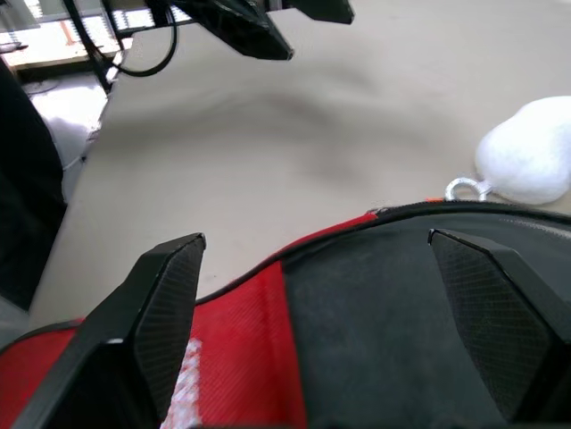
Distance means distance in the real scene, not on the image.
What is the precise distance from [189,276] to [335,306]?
0.10 metres

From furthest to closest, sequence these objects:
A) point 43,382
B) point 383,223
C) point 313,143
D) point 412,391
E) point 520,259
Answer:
point 313,143
point 383,223
point 412,391
point 520,259
point 43,382

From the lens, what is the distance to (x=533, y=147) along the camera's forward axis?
20.3 cm

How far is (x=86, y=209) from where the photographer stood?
0.25m

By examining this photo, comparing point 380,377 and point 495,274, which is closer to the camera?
point 495,274

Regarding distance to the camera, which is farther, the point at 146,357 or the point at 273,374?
the point at 273,374

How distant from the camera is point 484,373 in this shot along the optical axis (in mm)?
79

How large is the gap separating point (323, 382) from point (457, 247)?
0.288ft

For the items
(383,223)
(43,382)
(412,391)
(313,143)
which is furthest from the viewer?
(313,143)

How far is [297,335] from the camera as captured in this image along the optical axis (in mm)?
161

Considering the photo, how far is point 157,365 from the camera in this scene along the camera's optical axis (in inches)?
2.68

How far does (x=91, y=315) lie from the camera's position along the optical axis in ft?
0.21

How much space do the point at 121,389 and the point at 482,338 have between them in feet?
0.25

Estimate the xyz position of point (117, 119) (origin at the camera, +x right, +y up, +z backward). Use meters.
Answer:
(-0.158, 0.092, -0.338)

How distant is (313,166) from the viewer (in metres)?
0.26

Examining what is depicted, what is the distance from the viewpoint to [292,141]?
0.937ft

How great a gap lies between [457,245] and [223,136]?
0.790ft

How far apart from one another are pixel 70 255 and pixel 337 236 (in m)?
0.17

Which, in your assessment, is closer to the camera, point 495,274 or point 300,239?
point 495,274

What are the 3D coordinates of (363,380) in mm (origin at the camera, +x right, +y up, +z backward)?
(35, -70, -148)

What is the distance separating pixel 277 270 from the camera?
18.1cm

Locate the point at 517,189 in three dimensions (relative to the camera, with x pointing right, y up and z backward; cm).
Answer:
(14.4, 1.5, -21.2)
